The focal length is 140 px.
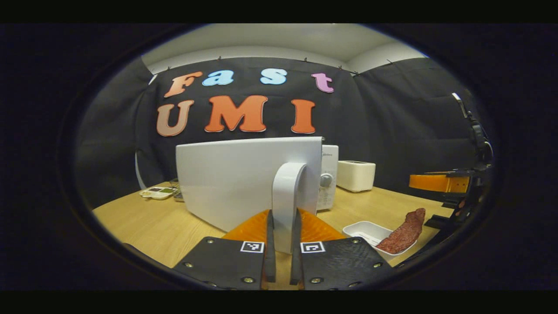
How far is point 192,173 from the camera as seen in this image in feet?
0.830

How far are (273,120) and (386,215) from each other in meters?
0.821

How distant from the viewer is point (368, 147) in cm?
103.4

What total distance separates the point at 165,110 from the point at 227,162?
101.4 cm

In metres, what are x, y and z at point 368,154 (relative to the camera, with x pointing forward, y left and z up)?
(1.026, -0.774, 0.049)

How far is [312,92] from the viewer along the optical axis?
3.095ft

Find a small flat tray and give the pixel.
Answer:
[157, 192]

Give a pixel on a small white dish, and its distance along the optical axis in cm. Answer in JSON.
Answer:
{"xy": [364, 229], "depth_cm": 22.6}

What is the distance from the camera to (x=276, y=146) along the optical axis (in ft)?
0.511

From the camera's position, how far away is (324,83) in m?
0.983

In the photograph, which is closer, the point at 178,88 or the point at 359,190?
the point at 359,190

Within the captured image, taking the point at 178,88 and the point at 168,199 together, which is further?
the point at 178,88

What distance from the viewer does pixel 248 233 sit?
0.093 meters

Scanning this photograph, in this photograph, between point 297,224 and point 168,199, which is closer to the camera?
point 297,224

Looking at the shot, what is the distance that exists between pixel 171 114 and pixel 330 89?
1.276 meters

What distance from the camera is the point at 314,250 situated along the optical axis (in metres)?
0.065

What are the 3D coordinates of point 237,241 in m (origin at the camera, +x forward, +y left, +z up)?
(0.075, 0.028, -0.062)

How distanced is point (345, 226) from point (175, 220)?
17.98 inches

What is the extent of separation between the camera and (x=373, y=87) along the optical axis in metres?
0.956
